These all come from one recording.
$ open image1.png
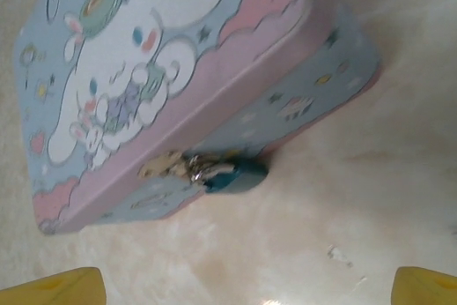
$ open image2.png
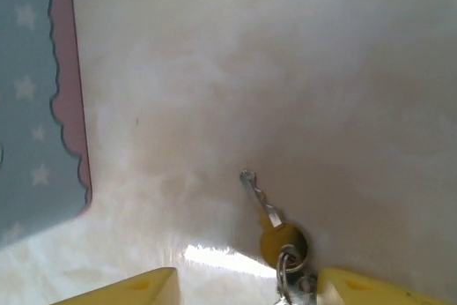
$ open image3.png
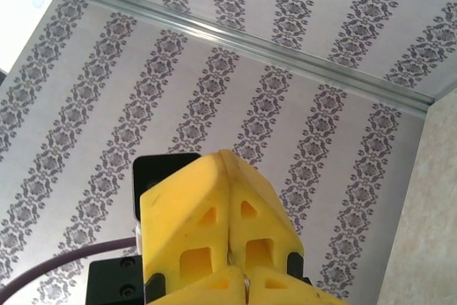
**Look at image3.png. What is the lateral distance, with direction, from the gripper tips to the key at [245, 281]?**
Left 0.001 m.

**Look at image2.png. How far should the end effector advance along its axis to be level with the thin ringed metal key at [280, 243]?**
0.008 m.

